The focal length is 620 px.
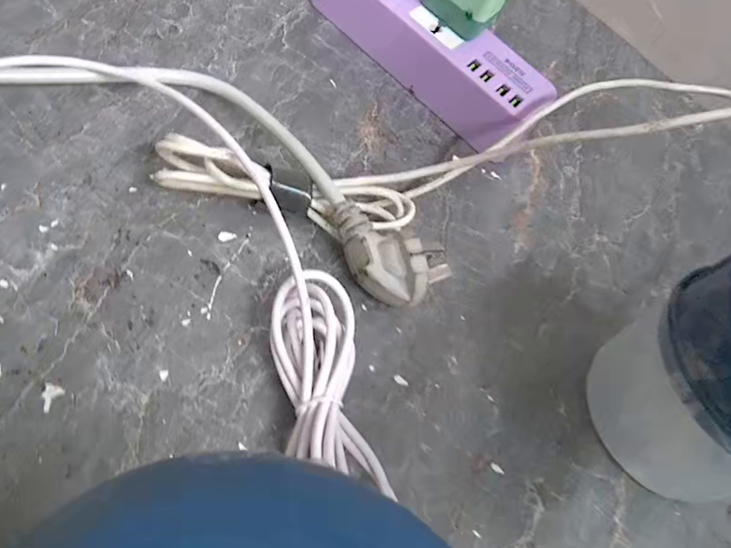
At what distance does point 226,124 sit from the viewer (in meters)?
0.328

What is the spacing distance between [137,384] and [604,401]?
0.217 meters

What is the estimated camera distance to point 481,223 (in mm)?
368

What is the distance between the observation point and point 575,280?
374 millimetres

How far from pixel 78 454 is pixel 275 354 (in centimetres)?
8.7

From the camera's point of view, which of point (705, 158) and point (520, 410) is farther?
point (705, 158)

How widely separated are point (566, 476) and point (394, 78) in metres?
0.237

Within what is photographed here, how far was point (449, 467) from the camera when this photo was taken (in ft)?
0.906

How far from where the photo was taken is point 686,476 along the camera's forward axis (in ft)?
0.978

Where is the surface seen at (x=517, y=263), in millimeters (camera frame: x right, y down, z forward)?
(79, -3, 364)

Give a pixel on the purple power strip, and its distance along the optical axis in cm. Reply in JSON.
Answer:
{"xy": [436, 37], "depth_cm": 38.9}

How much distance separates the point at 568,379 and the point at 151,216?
21.9cm

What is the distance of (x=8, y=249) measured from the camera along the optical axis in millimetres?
240

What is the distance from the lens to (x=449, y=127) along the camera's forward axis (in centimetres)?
40.1

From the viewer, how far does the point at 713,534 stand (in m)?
0.317

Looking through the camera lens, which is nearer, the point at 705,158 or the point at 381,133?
the point at 381,133

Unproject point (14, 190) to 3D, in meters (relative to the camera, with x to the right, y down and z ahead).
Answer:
(-0.157, -0.036, 0.256)

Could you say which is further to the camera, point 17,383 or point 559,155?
point 559,155
